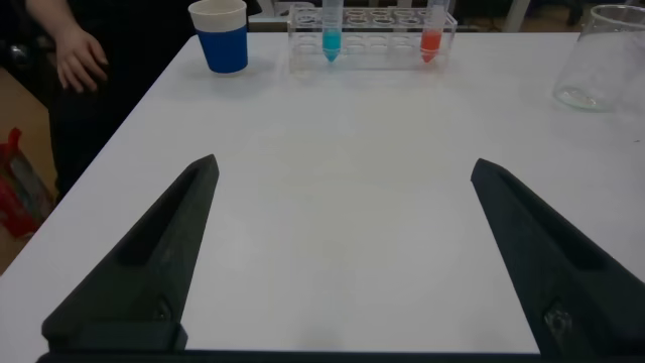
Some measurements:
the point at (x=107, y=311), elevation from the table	0.156 meters
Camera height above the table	0.225 meters
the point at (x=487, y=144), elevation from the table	0.000 meters
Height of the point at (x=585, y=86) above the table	0.031 meters
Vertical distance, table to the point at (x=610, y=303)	0.156 meters
